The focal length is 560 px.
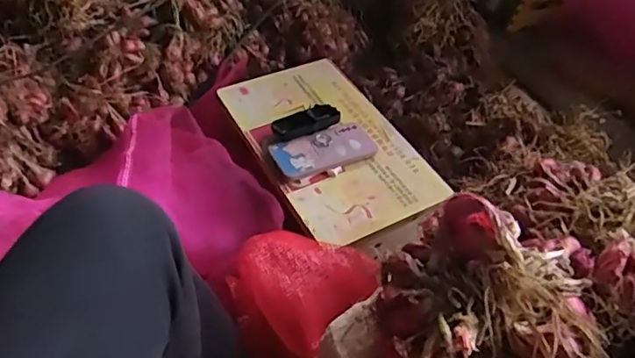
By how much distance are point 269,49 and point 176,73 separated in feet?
0.675

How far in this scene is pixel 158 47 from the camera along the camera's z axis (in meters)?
1.006

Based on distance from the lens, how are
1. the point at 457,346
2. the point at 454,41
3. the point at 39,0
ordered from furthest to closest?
the point at 454,41
the point at 39,0
the point at 457,346

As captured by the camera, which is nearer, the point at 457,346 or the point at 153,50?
the point at 457,346

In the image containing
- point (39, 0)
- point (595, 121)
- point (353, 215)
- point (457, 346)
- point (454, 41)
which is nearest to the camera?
point (457, 346)

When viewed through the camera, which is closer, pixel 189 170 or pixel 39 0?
pixel 189 170

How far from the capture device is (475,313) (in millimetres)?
452

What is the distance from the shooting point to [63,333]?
37.2 centimetres

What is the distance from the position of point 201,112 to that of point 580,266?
672mm

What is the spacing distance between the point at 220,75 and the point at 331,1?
1.296 feet

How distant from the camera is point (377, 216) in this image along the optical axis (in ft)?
2.709

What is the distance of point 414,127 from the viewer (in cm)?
111.3

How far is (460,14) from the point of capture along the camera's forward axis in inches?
51.52

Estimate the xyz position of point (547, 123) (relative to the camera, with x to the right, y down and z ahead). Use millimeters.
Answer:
(435, -105, 1067)

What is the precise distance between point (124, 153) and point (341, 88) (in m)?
0.414

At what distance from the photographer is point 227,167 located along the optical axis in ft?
2.838

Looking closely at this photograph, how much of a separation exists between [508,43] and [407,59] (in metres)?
0.427

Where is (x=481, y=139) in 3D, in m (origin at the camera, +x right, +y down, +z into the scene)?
(0.297, -0.072, 1.024)

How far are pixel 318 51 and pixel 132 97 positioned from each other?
1.239 feet

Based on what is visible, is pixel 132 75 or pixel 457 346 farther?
pixel 132 75

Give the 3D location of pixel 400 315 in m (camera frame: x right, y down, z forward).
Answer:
(0.075, 0.123, 0.509)

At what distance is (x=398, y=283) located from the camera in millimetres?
509

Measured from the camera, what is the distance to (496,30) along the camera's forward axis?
155.2 centimetres
